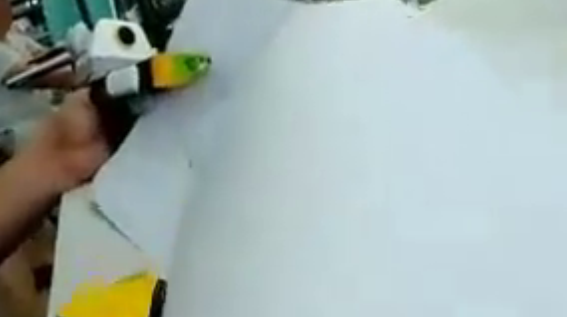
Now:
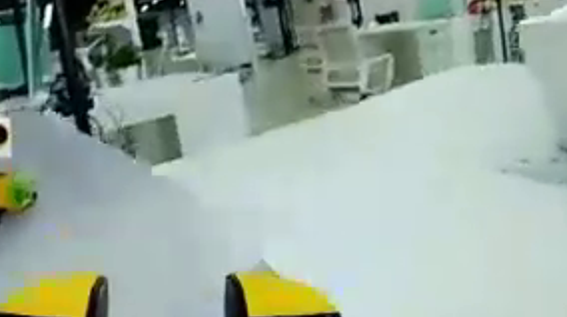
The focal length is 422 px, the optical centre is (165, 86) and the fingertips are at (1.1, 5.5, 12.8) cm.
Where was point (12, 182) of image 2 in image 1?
[177, 55]
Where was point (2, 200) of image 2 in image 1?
[166, 77]
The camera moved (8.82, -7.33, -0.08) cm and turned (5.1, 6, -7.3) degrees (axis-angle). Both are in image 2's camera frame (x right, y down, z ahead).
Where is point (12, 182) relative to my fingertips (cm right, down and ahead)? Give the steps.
Same point in image 1: (177, 55)
Lens distortion: too large to triangulate
Depth: about 32.6 cm
Right of the camera: about -12.6 cm
Down from the camera: about 8.0 cm
From the fingertips = (right, down, depth) - fingertips = (-12.6, 8.0, 32.6) - (1.1, 5.5, 12.8) = (-13.7, 2.5, 19.8) cm
If I closed now, would that point be between the fingertips? no
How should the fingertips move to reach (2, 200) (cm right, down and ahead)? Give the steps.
Same point in image 1: (166, 77)
Lens distortion: too large to triangulate
Depth: about 33.0 cm
Right of the camera: about -13.8 cm
Down from the camera: about 9.7 cm
From the fingertips = (right, down, depth) - fingertips = (-13.8, 9.7, 33.0) - (1.1, 5.5, 12.8) = (-14.9, 4.2, 20.2) cm
If I closed now, would that point be between the fingertips? no
